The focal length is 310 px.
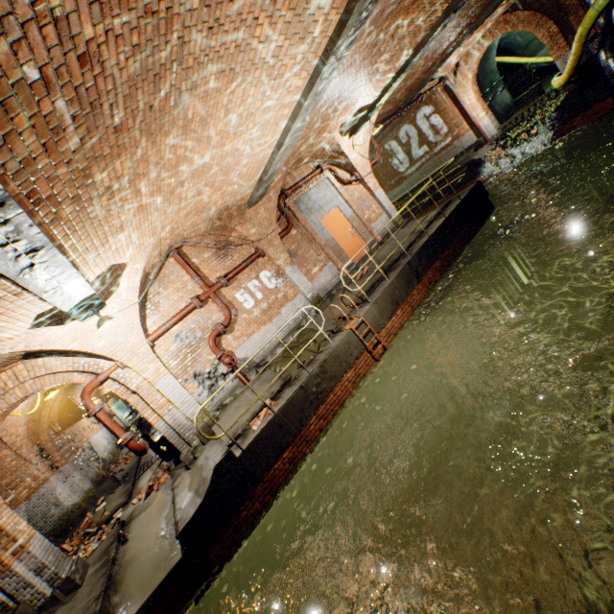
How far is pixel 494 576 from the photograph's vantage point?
20.4 feet

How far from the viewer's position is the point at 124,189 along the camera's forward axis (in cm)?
437

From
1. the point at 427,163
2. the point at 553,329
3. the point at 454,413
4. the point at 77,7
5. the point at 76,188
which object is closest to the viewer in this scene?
the point at 77,7

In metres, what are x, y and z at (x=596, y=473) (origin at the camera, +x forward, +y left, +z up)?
(6.53, -6.15, -3.54)

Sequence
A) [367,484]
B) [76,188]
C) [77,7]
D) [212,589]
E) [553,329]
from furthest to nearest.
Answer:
[553,329]
[367,484]
[212,589]
[76,188]
[77,7]

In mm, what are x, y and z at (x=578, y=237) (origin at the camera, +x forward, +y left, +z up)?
(13562, -11973, 3073)

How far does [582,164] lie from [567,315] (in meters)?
7.75

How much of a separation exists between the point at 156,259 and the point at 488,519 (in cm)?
1027

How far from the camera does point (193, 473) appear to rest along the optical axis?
25.0 ft

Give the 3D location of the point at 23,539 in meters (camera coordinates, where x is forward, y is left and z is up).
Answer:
(6.63, 6.12, -5.03)

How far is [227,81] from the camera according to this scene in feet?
13.5

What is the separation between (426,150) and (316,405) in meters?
18.7

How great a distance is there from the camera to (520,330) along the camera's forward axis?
420 inches

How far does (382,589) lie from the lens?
6949 millimetres

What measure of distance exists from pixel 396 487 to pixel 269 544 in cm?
350

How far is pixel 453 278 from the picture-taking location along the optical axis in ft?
34.0

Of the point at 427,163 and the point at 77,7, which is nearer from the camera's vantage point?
the point at 77,7

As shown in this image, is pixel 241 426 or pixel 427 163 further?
pixel 427 163

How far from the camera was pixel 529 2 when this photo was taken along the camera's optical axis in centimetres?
1277

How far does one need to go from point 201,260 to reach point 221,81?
5.77m

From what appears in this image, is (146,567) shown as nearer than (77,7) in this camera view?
No

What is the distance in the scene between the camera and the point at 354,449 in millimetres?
7691

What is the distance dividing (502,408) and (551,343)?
9.40 ft
